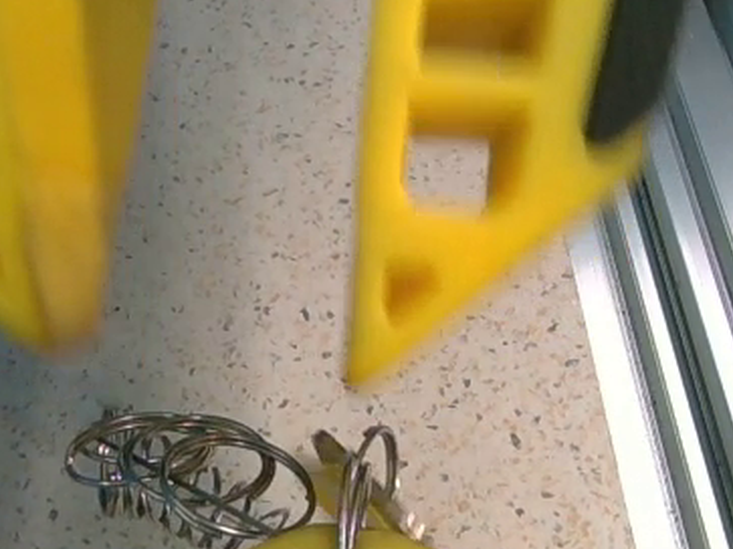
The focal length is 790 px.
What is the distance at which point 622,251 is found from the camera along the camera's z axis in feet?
0.94

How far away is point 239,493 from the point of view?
0.25 meters

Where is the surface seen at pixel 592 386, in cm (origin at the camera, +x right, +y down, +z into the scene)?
(7.5, 3.7, 26.3)

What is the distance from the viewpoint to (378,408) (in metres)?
0.27

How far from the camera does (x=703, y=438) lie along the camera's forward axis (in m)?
0.26

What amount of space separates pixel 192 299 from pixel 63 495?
82 mm

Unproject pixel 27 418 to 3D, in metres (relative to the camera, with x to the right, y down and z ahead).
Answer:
(-0.123, 0.052, 0.277)

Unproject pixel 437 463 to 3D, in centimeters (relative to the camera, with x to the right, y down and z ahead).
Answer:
(2.3, 6.2, 25.7)

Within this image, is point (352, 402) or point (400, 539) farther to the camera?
point (352, 402)

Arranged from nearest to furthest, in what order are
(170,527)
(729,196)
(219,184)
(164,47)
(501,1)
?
(501,1)
(170,527)
(729,196)
(219,184)
(164,47)

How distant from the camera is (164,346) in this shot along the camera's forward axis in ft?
0.93

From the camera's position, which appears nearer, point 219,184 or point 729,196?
point 729,196

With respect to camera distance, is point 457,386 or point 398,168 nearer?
point 398,168

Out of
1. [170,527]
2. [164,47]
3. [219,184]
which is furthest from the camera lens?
[164,47]

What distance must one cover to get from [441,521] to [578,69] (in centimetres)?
20.6

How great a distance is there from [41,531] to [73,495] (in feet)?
0.05

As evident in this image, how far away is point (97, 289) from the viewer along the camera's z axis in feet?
0.32

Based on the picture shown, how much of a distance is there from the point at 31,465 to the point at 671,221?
0.24 meters

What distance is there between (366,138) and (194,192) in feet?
0.83

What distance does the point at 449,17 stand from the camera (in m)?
0.07

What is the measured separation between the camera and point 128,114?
10.5 cm

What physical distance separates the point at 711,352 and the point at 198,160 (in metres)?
0.20

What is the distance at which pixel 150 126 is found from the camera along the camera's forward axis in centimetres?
32.9
